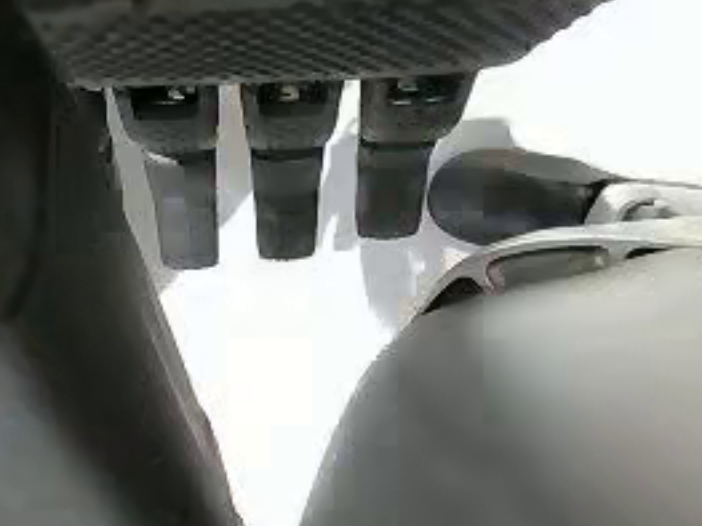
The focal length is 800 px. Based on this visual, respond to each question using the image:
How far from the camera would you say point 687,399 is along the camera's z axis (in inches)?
2.92

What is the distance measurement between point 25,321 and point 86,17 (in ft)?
0.091

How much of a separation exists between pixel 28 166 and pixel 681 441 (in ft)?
0.181

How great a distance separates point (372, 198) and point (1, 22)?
135 millimetres

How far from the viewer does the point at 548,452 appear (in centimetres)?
6.9

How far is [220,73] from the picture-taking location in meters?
0.083

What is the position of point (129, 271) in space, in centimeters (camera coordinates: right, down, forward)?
(-1.5, 0.0, 5.4)

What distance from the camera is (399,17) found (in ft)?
0.234

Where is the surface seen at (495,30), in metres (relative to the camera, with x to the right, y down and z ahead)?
(0.012, -0.019, 0.077)

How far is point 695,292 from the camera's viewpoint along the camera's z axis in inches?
3.73

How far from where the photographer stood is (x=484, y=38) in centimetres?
7.9

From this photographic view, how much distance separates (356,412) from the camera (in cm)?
8.7

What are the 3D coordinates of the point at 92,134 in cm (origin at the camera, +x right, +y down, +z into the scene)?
(-1.8, -0.9, 5.5)

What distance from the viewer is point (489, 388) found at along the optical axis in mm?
79

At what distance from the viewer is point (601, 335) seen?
0.086 m
